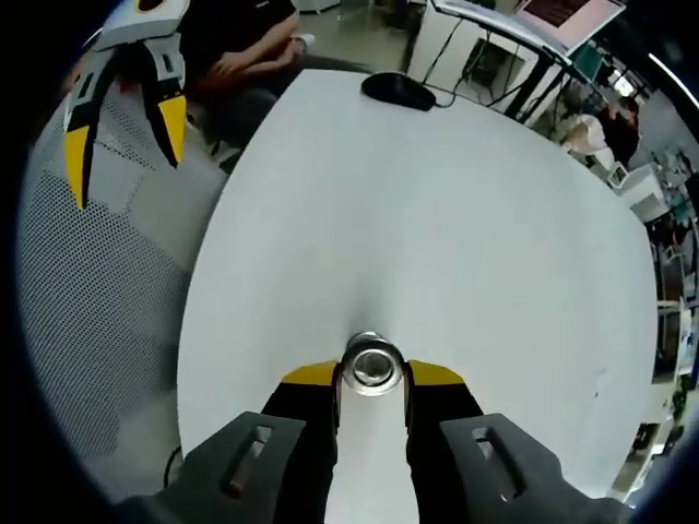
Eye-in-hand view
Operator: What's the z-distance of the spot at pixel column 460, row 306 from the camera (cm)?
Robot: 20.5 cm from the camera.
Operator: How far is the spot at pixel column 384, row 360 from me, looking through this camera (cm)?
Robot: It's 12.2 cm away.
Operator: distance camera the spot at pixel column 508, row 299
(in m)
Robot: Estimated at 0.210 m.
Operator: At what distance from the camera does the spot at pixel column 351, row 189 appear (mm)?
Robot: Depth: 232 mm.
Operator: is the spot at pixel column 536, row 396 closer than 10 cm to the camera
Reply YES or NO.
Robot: NO
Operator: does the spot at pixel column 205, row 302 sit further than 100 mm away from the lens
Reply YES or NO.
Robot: YES
